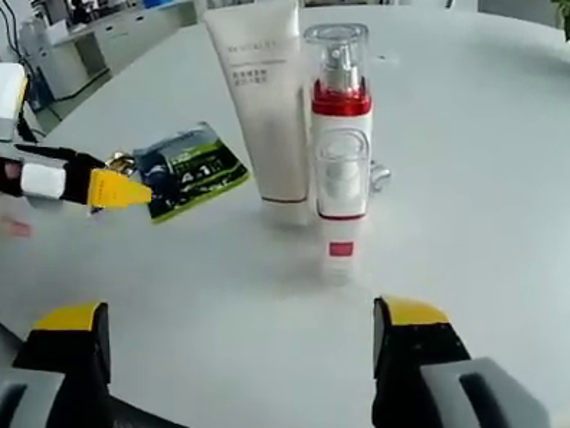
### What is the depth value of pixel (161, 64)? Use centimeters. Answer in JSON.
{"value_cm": 68.3}

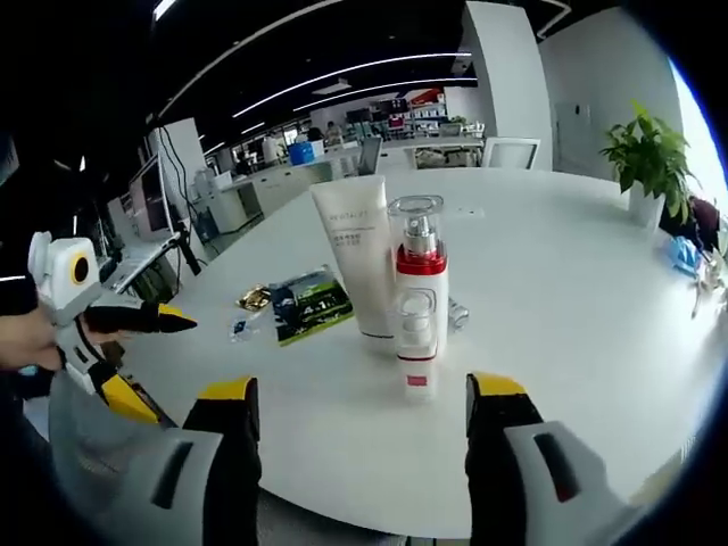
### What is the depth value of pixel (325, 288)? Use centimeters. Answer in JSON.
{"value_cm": 38.4}

